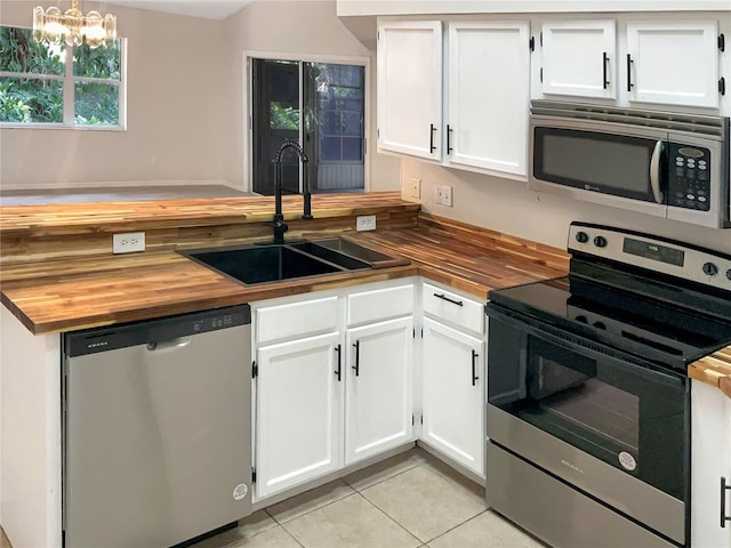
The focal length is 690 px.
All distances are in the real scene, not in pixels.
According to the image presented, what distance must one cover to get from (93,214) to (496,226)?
1.65 m

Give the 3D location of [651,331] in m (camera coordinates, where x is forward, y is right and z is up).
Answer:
(1.99, 0.83, -0.17)

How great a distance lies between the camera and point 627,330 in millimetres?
1988

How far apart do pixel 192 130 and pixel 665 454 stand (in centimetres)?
824

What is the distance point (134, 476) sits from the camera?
6.75ft

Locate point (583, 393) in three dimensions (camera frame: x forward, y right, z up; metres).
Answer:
(2.08, 0.66, -0.36)

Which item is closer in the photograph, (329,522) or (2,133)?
(329,522)

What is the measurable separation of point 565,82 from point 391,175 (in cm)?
444

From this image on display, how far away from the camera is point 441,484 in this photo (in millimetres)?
2711

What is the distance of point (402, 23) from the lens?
2898mm

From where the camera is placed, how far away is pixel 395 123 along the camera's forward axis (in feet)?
9.93

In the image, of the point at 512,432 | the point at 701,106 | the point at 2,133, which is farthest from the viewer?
the point at 2,133

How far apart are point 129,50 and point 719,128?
8.52 m

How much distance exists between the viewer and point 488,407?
240 cm

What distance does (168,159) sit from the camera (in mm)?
9281

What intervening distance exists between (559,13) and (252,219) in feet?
4.62

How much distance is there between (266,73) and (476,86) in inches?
229

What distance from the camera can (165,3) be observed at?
8.79m

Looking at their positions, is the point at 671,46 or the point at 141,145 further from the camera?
the point at 141,145

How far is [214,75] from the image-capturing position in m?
9.13

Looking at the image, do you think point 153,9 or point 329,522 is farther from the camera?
point 153,9

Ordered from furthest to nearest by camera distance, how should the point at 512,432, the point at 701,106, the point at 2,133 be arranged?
the point at 2,133, the point at 512,432, the point at 701,106

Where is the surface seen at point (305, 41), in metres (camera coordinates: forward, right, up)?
(7.12, -0.62, 2.40)
